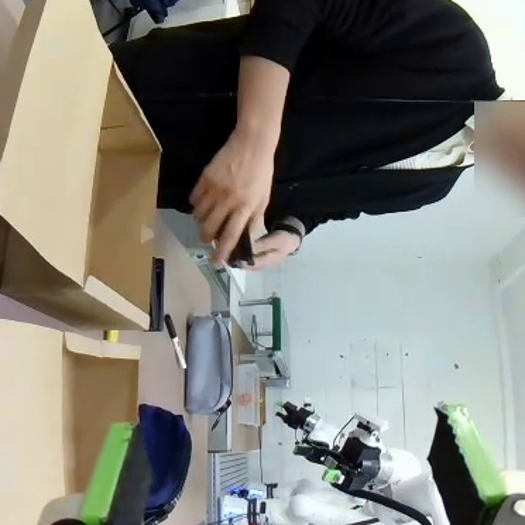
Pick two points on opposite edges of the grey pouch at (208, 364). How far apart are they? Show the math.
Real size ≈ 21.8 cm
Edges: (208, 316), (208, 414)
Apparent size = 414 - 316 = 98 px
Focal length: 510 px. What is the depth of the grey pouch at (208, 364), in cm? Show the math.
Distance from the camera = focal length * real size / apparent size = 510 * 21.8 / 98 = 113.4 cm
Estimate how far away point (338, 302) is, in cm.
421.9
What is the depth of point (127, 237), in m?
0.621
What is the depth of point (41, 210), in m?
0.313
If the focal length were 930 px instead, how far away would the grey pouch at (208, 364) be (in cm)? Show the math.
Distance from the camera = focal length * real size / apparent size = 930 * 21.8 / 98 = 206.9 cm
